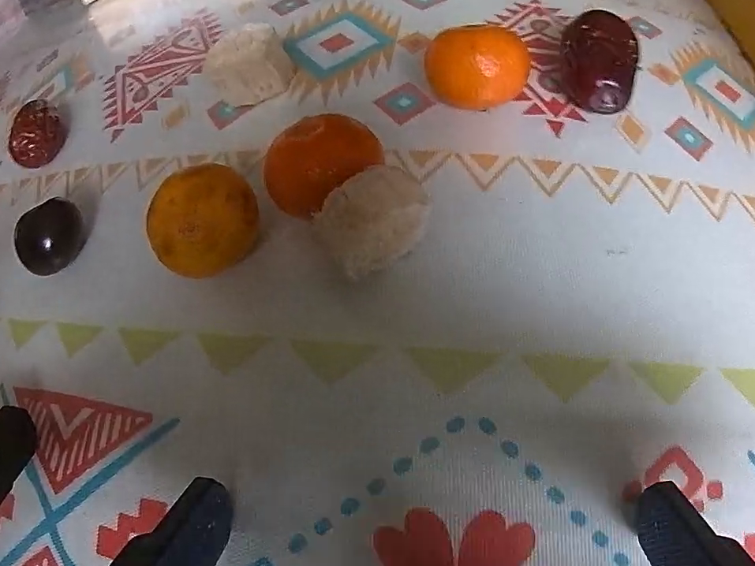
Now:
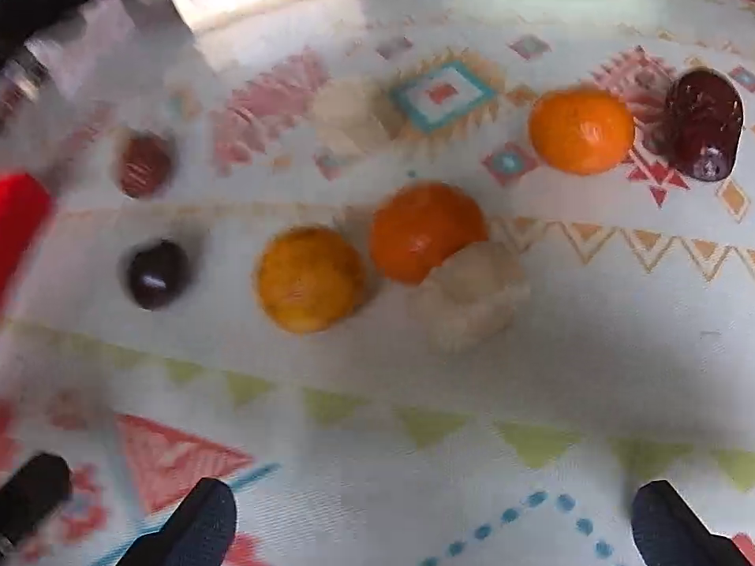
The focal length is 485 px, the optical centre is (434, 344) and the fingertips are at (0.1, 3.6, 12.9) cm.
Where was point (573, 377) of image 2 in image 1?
[482, 299]
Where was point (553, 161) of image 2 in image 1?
[449, 96]
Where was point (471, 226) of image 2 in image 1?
[368, 152]
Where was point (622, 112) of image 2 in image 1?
[517, 46]
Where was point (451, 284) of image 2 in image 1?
[350, 210]
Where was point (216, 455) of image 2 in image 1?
[116, 418]
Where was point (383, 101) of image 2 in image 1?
[277, 51]
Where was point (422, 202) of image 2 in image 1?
[317, 130]
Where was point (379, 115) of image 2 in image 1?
[274, 62]
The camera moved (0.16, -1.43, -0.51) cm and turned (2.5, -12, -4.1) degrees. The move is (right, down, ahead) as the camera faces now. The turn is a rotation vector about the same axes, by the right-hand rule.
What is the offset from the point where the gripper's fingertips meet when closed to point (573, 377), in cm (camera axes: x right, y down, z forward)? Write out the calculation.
In image 1: (482, 299)
Lens distortion: small
Corrected for the turn = (482, 299) rotated by (-2.5, 12, 4.1) degrees = (590, 326)
Disparity in y = 326 - 377 = -51 px
Pixels from centre = 326 - 344 = -18 px
Depth = (focal length * move down - pixels from centre * move ahead) / disparity = (485 * (-1.43) - (-18) * (-0.51)) / (-51) = (-693.55 - 9.18) / (-51) = -702.73 / (-51) = 13.8 cm
Right of the camera ~ 4.1 cm
Down from the camera ~ 1.0 cm
Offset = (right, down, depth) - fingertips = (4.1, 1.0, 13.8) - (0.1, 3.6, 12.9) = (4.0, -2.6, 0.9) cm
Would closing now pinch that exact spot? no
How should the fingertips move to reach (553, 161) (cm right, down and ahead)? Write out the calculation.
In image 1: (449, 96)
Lens distortion: too large to triangulate
Depth by eye ~ 15.4 cm
Right of the camera ~ 4.1 cm
Down from the camera ~ -6.3 cm
Offset = (right, down, depth) - fingertips = (4.1, -6.3, 15.4) - (0.1, 3.6, 12.9) = (4.0, -9.9, 2.5) cm
Would closing now pinch that exact spot? no
